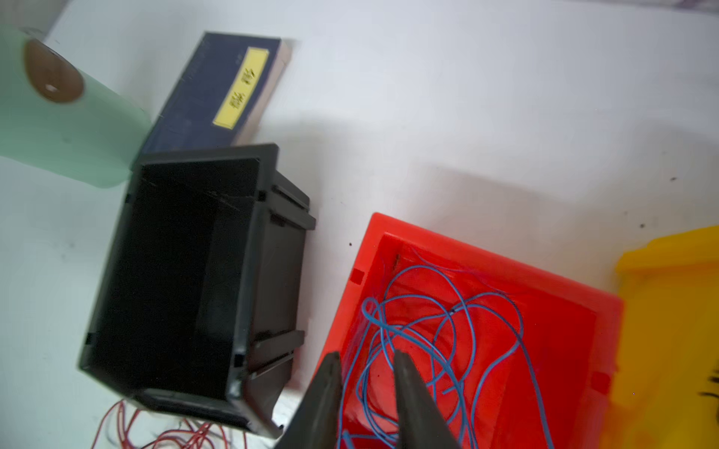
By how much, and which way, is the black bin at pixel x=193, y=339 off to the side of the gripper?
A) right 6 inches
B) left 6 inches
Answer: B
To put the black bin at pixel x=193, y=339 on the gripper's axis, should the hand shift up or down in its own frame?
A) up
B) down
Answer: B
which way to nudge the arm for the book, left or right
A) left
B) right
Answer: A
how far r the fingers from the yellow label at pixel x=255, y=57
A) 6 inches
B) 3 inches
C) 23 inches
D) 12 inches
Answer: D
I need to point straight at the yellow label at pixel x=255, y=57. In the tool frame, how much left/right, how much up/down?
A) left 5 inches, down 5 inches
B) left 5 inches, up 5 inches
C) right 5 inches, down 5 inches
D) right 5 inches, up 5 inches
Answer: B
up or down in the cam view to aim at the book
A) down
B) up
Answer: B
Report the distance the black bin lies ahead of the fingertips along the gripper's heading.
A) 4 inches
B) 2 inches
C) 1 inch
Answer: A
